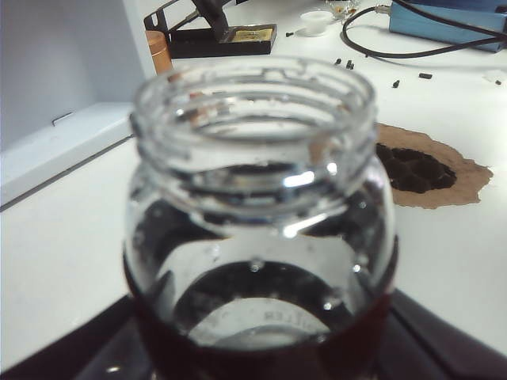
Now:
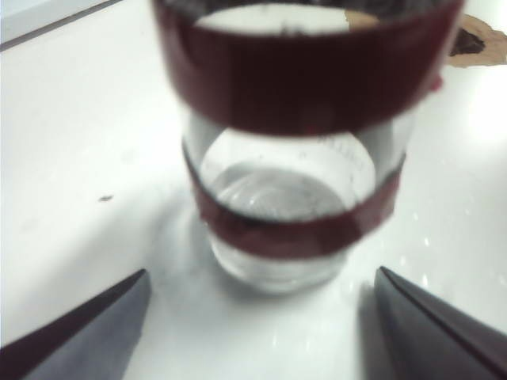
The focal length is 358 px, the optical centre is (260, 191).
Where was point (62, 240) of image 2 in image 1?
out of view
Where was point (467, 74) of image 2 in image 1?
[437, 215]
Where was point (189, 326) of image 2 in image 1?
out of view
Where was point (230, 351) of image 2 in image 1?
out of view
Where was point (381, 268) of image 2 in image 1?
out of view
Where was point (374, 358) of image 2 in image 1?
out of view
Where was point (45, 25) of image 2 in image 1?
[43, 182]
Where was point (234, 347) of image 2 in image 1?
out of view
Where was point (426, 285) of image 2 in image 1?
out of view
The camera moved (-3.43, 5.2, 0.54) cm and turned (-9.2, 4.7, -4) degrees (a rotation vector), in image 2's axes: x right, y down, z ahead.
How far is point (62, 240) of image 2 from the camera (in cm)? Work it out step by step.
In image 1: out of view, so can't triangulate
Estimated depth ~ 14.6 cm
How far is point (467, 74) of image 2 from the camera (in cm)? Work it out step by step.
In image 1: (437, 215)
Lens distortion: small
Corrected for the turn = (437, 215) rotated by (9.2, -4.7, 4) degrees = (402, 168)
Parallax in y = 168 - 74 = 94 px
Pixels from centre = 168 - 191 = -23 px
Depth = (focal length * move down - pixels from centre * move ahead) / parallax = (358 * 5.2 - (-23) * 0.54) / 94 = (1861.6 - (-12.42)) / 94 = 1874.02 / 94 = 19.9 cm
